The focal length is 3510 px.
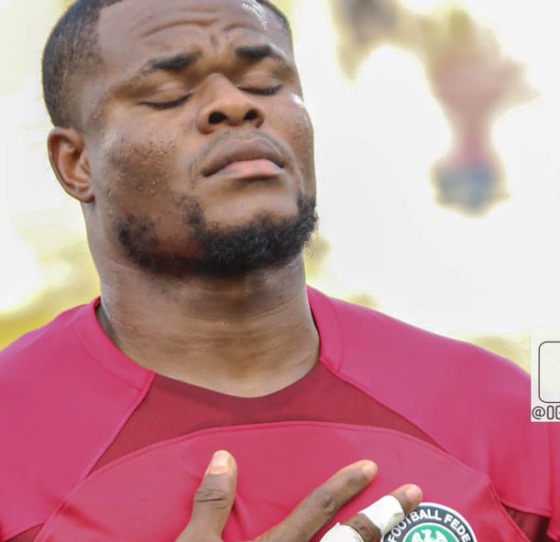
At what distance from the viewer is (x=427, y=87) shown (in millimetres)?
10134

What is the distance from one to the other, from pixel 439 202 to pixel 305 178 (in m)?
5.65

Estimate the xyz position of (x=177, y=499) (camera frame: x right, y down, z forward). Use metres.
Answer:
(-0.12, 0.26, 3.96)

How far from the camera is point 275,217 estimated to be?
410cm

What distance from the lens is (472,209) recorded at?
9937 mm

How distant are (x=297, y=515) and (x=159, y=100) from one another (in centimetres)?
69

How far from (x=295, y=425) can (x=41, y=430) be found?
1.00 feet

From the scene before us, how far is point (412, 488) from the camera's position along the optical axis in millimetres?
3945

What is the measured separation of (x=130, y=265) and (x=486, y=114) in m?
5.80

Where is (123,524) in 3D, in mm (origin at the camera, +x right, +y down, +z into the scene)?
(-175, 282, 3906)

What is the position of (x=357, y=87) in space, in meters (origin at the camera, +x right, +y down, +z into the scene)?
(0.22, -0.52, 10.04)

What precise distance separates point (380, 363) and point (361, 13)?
19.4 ft

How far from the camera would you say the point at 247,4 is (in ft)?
14.7

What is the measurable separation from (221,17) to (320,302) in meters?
0.41

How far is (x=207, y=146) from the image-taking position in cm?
413

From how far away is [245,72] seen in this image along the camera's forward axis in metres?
4.33

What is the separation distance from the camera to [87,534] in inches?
153

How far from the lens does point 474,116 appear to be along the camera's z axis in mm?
10109
